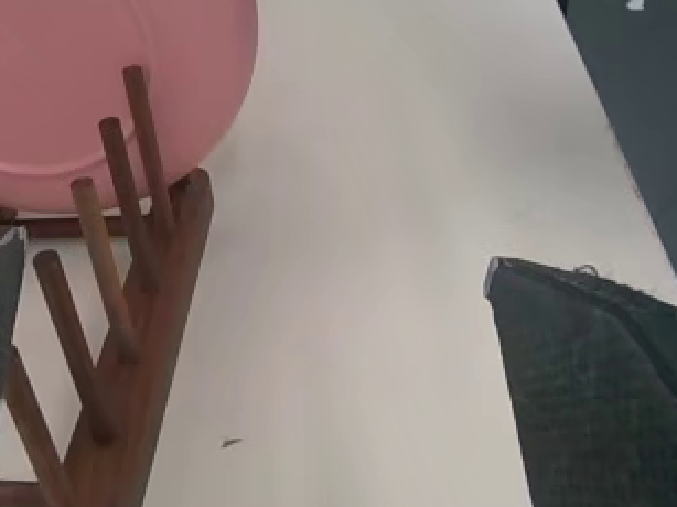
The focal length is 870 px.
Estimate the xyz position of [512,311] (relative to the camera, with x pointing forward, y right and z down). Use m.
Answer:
(0.105, 0.020, 0.007)

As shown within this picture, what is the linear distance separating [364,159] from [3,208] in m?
0.171

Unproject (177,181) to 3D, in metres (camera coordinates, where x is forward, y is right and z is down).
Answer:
(0.371, -0.070, -0.031)

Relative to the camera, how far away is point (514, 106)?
43.8 centimetres

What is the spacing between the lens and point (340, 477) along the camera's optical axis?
284 millimetres

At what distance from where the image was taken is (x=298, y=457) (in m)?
0.291

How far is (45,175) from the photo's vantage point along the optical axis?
1.089 feet

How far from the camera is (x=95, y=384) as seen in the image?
25.3cm

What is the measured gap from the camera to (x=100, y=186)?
335mm

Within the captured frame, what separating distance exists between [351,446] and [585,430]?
0.696ft

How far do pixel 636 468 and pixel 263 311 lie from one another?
27.7 centimetres

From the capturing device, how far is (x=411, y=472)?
28.3 centimetres

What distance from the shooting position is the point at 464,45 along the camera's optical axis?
48.8cm

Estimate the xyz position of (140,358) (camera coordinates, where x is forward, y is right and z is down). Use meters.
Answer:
(0.294, -0.068, 0.036)

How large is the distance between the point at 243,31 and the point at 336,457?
15.3 centimetres

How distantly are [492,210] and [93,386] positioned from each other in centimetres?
19.6

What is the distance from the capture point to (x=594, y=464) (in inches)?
3.34

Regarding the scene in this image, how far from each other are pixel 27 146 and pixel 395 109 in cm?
19.7
